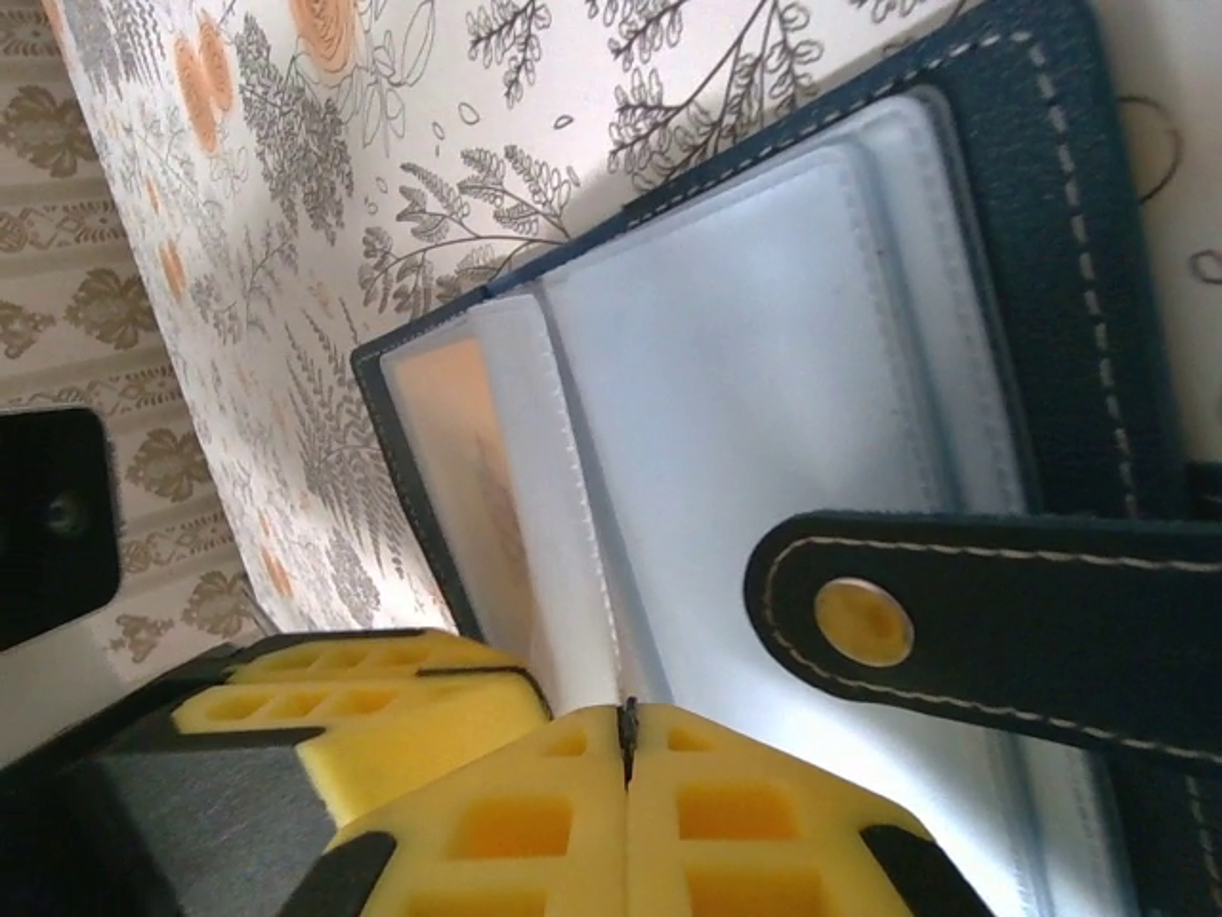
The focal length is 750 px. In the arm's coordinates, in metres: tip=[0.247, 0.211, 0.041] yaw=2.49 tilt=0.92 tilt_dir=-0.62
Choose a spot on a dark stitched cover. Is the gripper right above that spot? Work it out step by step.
Dark stitched cover: pixel (1060, 249)
Going straight down, the gripper lands at: (754, 662)
Offset right in the picture: about 0.026 m
Offset up in the picture: about 0.061 m
Picture right, in the arm's axes = (cos(yaw), sin(yaw)) = (cos(2.49), sin(2.49)) = (-0.795, 0.606)
Picture up, in the arm's axes = (-sin(yaw), cos(yaw)) = (-0.606, -0.795)
Move = offset right * picture right + offset up * picture up = 0.026 * (-0.795, 0.606) + 0.061 * (-0.606, -0.795) = (-0.058, -0.033) m
Target = tip + move = (0.247, 0.211) + (-0.058, -0.033) = (0.189, 0.178) m
Length of the move = sqrt((-0.058)^2 + (-0.033)^2) = 0.067 m
Lined up (within 0.02 m)? 0.067 >= 0.02, so no
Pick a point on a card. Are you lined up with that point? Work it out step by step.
Card: pixel (449, 421)
Going straight down, the gripper lands at: (754, 662)
Offset right in the picture: about -0.080 m
Offset up in the picture: about 0.012 m
Picture right, in the arm's axes = (cos(yaw), sin(yaw)) = (cos(2.49), sin(2.49)) = (-0.795, 0.606)
Picture up, in the arm's axes = (-sin(yaw), cos(yaw)) = (-0.606, -0.795)
Move = offset right * picture right + offset up * picture up = -0.080 * (-0.795, 0.606) + 0.012 * (-0.606, -0.795) = (0.056, -0.058) m
Target = tip + move = (0.247, 0.211) + (0.056, -0.058) = (0.303, 0.153) m
Length of the move = sqrt(0.056^2 + (-0.058)^2) = 0.081 m
Lined up (within 0.02 m)? 0.081 >= 0.02, so no
